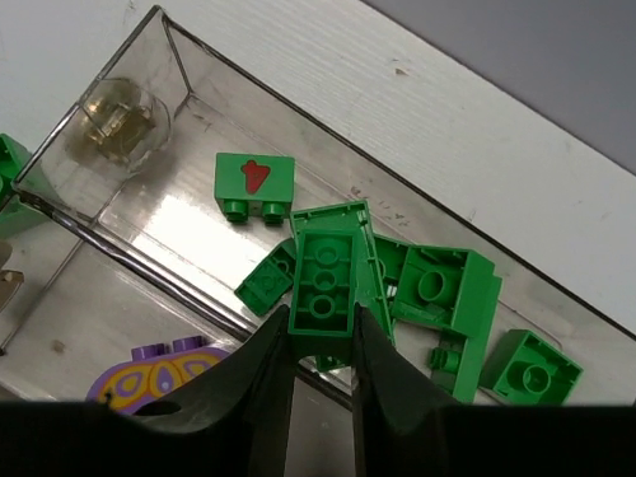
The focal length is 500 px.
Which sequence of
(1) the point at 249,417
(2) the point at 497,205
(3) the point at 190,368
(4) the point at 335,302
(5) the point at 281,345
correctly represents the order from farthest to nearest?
(2) the point at 497,205
(3) the point at 190,368
(4) the point at 335,302
(5) the point at 281,345
(1) the point at 249,417

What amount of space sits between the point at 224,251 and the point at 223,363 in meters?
0.137

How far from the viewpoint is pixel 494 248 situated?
18.6cm

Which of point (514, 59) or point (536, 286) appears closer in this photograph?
point (536, 286)

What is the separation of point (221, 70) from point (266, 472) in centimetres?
15.2

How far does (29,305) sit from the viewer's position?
223 millimetres

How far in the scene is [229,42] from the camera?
0.249 meters

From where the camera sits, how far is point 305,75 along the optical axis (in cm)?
25.0

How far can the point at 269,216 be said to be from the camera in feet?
0.704

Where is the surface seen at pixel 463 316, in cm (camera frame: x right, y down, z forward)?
(5.6, 3.0, 18.8)

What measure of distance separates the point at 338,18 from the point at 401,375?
0.214 meters

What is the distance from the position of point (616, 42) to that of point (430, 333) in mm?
169

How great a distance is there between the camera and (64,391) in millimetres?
218

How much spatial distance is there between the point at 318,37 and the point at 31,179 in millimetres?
151

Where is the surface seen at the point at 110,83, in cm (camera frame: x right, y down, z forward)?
(-7.2, -5.3, 17.7)

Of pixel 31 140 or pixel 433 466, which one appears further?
pixel 31 140

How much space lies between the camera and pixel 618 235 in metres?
0.252

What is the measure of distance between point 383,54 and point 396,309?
0.133 metres

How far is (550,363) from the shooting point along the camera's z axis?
0.217 metres

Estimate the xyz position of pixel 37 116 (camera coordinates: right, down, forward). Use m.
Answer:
(-0.128, -0.056, 0.236)

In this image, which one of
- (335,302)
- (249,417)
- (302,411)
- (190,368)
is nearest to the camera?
(249,417)

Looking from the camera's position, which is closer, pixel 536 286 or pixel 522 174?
pixel 536 286

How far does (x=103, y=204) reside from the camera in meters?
0.227
